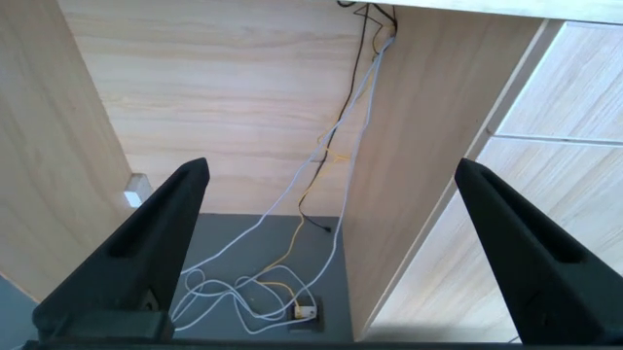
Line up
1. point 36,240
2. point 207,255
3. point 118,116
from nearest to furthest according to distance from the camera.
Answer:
1. point 36,240
2. point 118,116
3. point 207,255

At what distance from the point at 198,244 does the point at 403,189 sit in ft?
2.648

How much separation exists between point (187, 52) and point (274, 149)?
0.364 metres

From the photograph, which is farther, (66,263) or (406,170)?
(66,263)

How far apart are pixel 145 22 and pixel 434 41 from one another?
64.1 centimetres

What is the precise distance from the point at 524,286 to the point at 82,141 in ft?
3.247

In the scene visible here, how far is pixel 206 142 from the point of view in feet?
3.355

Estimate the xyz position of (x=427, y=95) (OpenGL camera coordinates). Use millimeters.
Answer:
(200, 165, -559)

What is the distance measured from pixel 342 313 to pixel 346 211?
0.340 meters

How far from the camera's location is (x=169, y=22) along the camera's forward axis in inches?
30.17

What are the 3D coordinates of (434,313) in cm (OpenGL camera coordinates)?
(29.5, -28.1, -79.4)

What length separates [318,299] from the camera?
1.103 meters

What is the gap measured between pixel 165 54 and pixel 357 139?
56.8cm

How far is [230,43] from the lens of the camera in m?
0.803

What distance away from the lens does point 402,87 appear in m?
0.681

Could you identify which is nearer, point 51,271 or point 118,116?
point 51,271

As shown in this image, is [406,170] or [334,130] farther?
[334,130]

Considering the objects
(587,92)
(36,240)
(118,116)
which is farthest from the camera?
(118,116)

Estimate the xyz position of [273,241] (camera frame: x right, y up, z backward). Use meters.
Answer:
(-0.130, -0.175, -1.206)

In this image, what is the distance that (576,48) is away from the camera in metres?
0.303

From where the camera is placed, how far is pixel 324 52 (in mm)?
819

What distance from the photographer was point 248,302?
42.42 inches

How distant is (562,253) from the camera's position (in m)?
0.090
